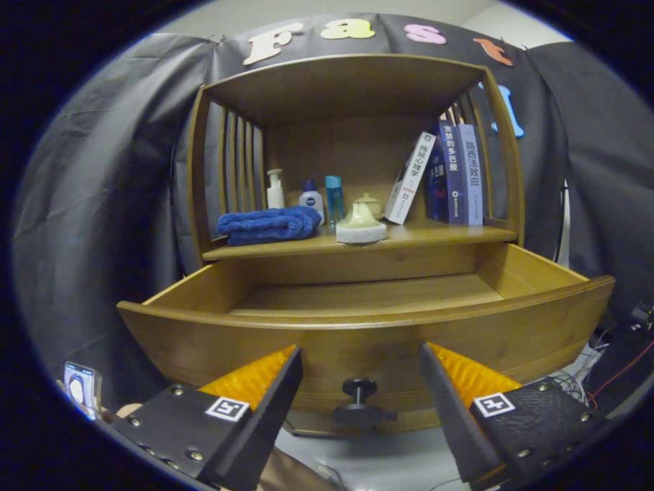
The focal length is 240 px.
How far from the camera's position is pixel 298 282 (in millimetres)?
498

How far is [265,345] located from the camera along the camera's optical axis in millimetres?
150

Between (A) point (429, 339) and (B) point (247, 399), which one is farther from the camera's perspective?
(A) point (429, 339)

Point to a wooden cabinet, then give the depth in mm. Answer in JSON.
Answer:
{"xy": [357, 85], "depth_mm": 408}

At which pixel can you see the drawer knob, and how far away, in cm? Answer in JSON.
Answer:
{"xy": [359, 389], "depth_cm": 12.9}

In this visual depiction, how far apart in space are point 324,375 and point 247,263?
379mm

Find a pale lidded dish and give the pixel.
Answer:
(373, 207)

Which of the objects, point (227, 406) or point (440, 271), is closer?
point (227, 406)

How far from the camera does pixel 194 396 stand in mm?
68

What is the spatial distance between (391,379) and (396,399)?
1.14 inches

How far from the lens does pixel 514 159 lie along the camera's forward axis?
0.265 metres

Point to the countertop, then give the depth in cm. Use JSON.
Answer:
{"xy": [443, 235], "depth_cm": 33.7}

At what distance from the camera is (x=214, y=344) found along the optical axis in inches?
6.27

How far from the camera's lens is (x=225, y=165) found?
45.4cm

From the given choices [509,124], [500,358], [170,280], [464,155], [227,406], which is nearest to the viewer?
[227,406]

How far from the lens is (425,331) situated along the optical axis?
0.431ft

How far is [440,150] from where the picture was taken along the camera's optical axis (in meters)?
0.429

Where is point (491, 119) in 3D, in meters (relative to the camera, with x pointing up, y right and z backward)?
(0.540, 0.548, -0.564)

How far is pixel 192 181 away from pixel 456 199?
512 millimetres

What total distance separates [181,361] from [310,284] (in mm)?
340

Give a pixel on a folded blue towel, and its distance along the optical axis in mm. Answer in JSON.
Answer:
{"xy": [267, 225], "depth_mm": 397}

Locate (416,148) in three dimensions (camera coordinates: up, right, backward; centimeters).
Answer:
(25.0, 18.8, -45.3)
